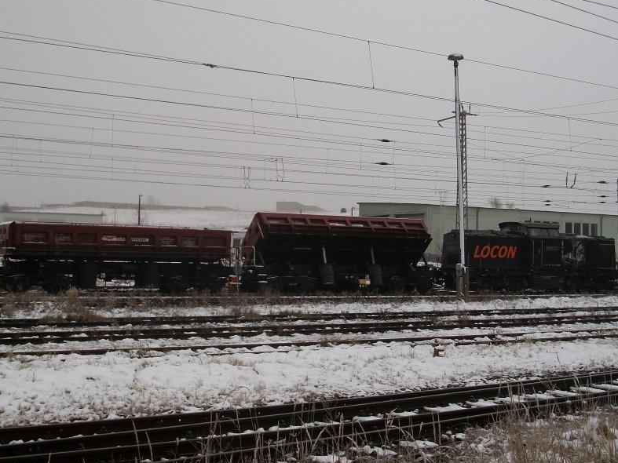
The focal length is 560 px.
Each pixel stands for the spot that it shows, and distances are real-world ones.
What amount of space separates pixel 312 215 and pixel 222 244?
152 inches

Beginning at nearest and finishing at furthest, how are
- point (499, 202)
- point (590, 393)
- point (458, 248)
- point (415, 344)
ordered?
point (590, 393) → point (415, 344) → point (458, 248) → point (499, 202)

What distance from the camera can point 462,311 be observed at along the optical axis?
17304mm

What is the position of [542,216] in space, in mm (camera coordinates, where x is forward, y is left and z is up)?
(51508, -21441, 1317)

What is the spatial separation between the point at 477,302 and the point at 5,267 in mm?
17280

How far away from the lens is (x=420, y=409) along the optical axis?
687 cm

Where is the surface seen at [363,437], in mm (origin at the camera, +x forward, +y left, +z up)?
(5558, -549, -2060)

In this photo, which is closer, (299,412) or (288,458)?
(288,458)

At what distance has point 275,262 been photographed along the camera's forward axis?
22.1m

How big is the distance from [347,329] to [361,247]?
10.2 metres

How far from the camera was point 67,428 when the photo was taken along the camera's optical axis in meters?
5.86

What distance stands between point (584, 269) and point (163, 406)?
26010 mm

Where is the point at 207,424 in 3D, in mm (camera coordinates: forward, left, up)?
(5972, 1087, -2071)

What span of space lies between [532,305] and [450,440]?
17593 millimetres

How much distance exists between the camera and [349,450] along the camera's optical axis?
207 inches

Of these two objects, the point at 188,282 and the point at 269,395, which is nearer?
the point at 269,395

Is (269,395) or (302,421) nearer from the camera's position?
(302,421)

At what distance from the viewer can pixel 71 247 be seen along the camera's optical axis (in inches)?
759

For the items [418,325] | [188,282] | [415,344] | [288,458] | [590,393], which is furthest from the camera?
[188,282]

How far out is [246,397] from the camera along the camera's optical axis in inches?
286

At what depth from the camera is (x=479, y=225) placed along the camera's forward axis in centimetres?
4751

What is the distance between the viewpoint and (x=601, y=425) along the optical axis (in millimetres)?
5697

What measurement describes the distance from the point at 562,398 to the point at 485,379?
146 cm
